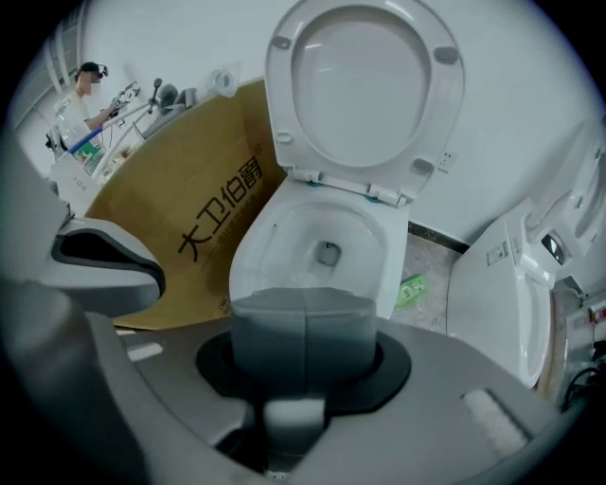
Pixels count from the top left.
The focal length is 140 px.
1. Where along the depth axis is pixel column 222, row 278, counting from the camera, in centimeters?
42.3
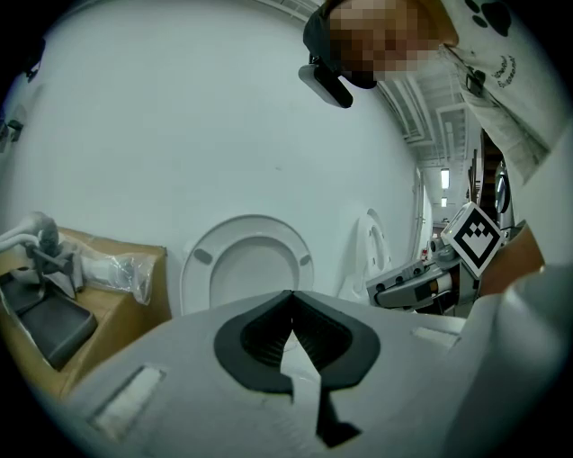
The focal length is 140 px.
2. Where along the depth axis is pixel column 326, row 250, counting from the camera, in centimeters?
77.6
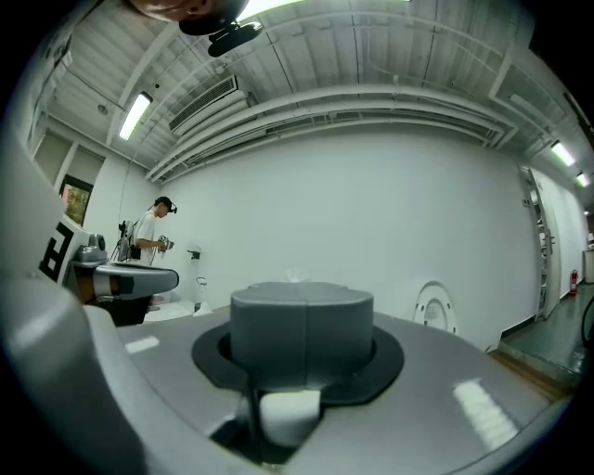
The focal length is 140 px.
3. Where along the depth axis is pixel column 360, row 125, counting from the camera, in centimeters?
123.9
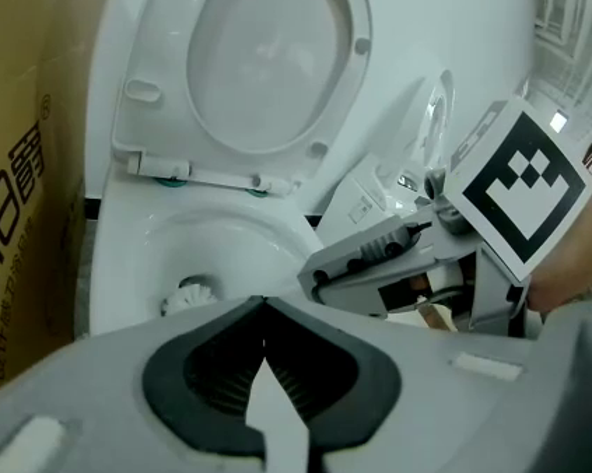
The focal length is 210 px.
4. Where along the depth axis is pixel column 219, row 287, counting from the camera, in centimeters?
43.8
